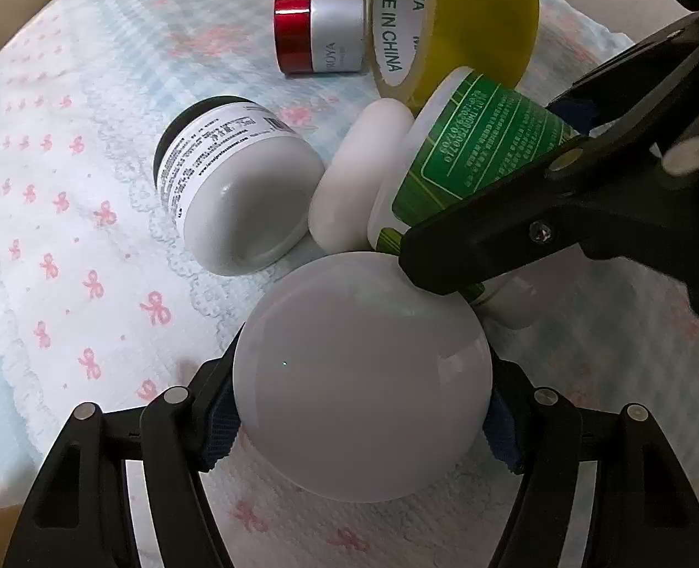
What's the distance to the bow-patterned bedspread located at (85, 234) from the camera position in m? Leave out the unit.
0.13
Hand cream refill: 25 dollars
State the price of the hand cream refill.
25 dollars
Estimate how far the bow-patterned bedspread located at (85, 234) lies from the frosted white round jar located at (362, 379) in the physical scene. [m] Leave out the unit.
0.15
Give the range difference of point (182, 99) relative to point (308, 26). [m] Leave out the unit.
0.03
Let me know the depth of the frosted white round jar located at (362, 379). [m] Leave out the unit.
0.08
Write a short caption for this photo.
Grippers among containers on patterned fabric
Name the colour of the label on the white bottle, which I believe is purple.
It's green, not purple.
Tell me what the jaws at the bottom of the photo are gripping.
A smooth, rounded whitish object
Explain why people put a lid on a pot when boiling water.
A lid traps heat and steam, so the water boils faster.
